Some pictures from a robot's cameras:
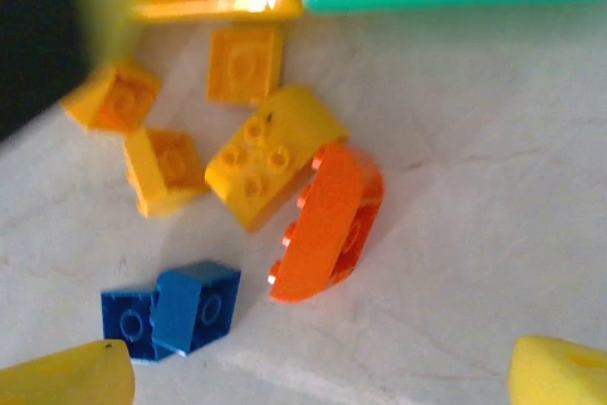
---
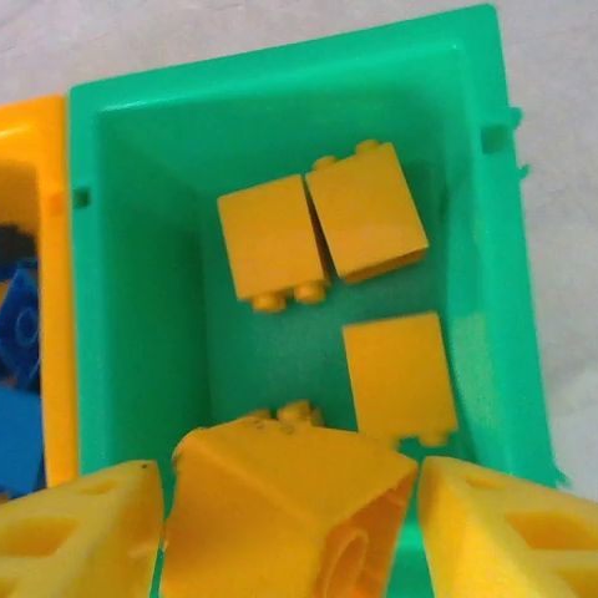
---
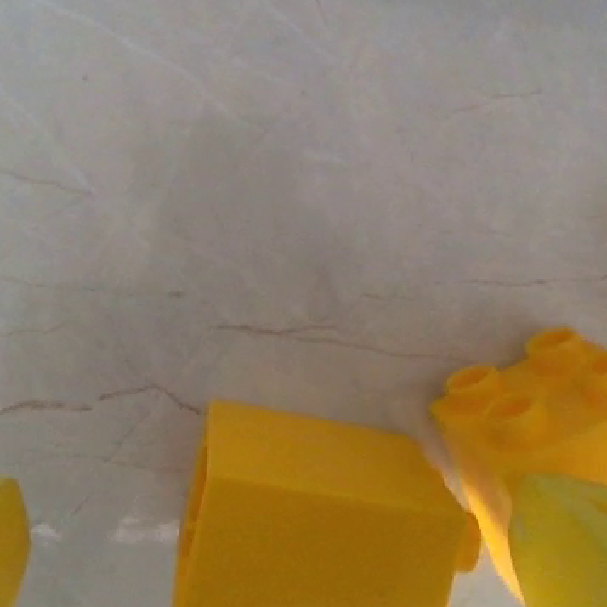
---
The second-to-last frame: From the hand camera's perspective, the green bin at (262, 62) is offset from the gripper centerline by 72mm up.
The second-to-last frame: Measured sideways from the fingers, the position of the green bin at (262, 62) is 7mm to the left.
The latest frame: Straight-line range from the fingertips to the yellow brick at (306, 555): 8mm.
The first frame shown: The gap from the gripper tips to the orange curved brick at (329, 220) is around 86mm.
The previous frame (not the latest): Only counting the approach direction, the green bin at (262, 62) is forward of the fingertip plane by 78mm.
